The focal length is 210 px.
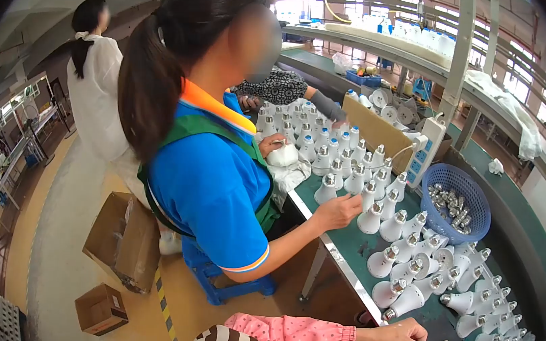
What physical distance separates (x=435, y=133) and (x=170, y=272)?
4.963 feet

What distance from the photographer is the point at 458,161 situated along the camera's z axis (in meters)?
0.606

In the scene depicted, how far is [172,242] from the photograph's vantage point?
1121 millimetres

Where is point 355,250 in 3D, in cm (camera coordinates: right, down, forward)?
(20.0, 19.0, 44.3)

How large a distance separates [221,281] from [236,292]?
0.160 metres

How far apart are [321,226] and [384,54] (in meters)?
0.584

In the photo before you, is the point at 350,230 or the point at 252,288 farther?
the point at 252,288

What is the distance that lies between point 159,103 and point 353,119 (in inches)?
28.30

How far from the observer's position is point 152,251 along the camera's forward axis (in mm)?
1145

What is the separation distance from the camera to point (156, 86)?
19.5cm

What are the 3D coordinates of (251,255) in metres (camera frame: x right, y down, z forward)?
(-0.037, 0.146, 0.336)

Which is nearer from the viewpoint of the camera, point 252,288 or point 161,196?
point 161,196

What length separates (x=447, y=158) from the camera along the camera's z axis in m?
0.642

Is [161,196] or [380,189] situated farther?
[380,189]

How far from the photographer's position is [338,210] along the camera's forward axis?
43.3cm

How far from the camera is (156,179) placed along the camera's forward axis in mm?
275

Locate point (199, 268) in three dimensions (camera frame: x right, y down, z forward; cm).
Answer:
(-27.8, 36.3, 67.7)

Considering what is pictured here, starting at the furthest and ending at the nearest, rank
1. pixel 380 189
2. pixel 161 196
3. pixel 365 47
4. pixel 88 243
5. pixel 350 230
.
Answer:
1. pixel 88 243
2. pixel 365 47
3. pixel 380 189
4. pixel 350 230
5. pixel 161 196

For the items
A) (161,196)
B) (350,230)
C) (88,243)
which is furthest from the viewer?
(88,243)

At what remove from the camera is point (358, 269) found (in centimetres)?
40.8

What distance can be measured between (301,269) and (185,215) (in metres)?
0.923

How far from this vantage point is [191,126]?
0.859 feet

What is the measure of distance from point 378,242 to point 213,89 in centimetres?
50.1
